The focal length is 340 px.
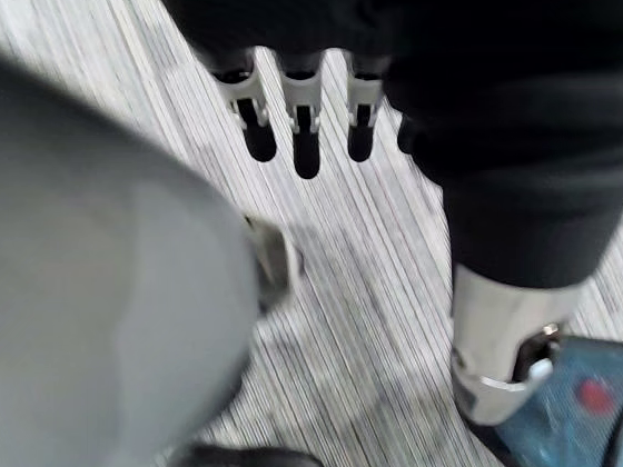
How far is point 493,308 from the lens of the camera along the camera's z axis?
0.063m

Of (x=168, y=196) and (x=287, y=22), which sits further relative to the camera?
(x=168, y=196)

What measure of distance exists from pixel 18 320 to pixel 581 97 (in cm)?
12.9

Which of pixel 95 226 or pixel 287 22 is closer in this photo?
pixel 287 22

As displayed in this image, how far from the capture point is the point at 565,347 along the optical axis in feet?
1.126

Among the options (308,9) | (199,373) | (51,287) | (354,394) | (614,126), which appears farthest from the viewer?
(354,394)

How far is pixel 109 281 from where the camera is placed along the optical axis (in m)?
0.108

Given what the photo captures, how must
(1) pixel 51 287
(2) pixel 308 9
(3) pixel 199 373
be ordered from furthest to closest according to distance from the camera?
1. (3) pixel 199 373
2. (1) pixel 51 287
3. (2) pixel 308 9

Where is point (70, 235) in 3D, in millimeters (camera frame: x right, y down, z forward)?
(-69, 0, 104)

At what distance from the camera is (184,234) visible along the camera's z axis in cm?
12.6

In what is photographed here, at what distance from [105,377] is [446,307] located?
44.0 centimetres

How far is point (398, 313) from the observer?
17.96 inches

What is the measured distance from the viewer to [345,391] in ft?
1.450

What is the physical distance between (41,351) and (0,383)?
11 mm

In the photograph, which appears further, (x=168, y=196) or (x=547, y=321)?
(x=168, y=196)

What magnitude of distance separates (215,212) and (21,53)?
1.571ft

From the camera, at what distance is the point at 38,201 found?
100 millimetres

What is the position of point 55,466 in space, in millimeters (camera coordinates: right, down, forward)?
(-73, 67, 102)

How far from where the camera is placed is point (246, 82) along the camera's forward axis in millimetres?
134

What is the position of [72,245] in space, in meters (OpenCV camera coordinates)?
(-0.069, 0.003, 0.104)

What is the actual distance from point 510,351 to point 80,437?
122 millimetres

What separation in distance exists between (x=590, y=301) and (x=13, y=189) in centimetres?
63.9

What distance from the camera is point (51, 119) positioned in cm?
10.2
